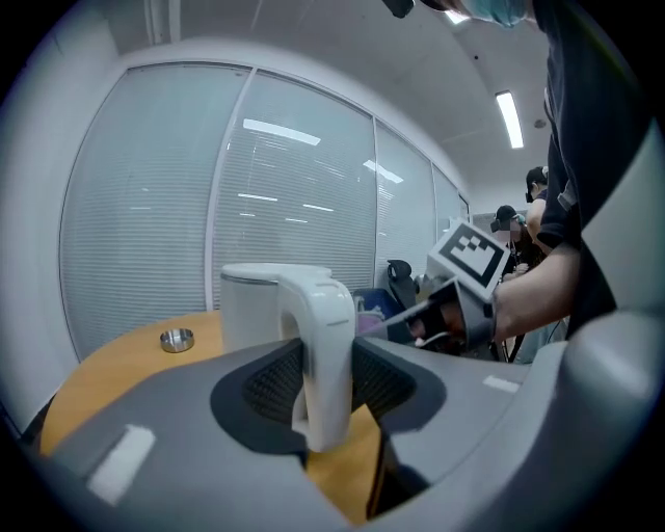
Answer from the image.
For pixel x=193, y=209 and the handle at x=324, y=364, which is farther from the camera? pixel x=193, y=209
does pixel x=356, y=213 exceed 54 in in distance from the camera no
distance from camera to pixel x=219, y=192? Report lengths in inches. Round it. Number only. 26
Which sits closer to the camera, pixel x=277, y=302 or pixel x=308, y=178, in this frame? pixel x=277, y=302
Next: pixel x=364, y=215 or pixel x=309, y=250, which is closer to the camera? pixel x=309, y=250
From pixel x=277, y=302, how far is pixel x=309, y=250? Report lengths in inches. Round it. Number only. 32
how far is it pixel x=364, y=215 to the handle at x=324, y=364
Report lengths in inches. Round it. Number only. 45
